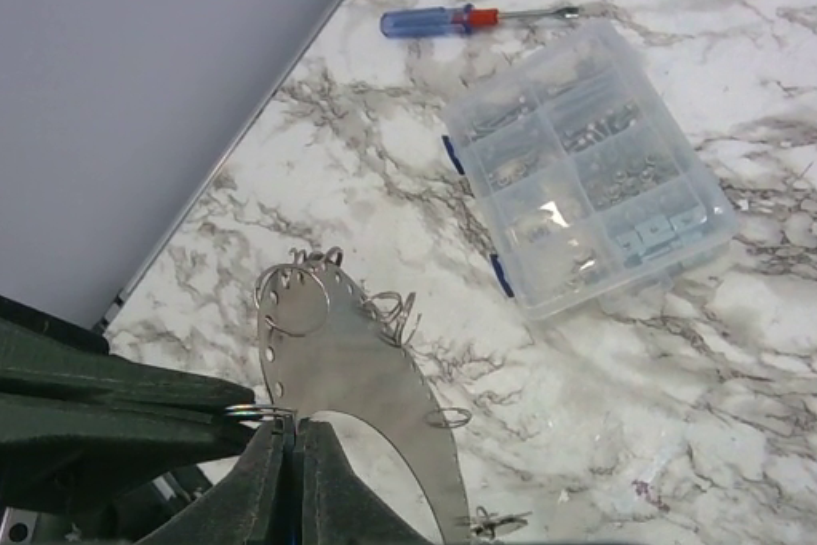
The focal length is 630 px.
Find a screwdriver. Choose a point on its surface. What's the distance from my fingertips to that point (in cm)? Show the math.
Where the fingertips would meet: at (303, 436), depth ≈ 14.9 cm
Screwdriver: at (410, 23), depth ≈ 58.9 cm
Ahead = object depth - fingertip depth = 58.9 - 14.9 = 44.0 cm
Right of the fingertips ≈ 8.4 cm
Down from the fingertips ≈ -33.3 cm
Distance = sqrt(ahead^2 + right^2 + down^2) = sqrt(44.0^2 + 8.4^2 + (-33.3)^2) = 55.8 cm
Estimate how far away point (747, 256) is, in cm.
39.2
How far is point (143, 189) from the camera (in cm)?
69.9
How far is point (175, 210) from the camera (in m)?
0.740
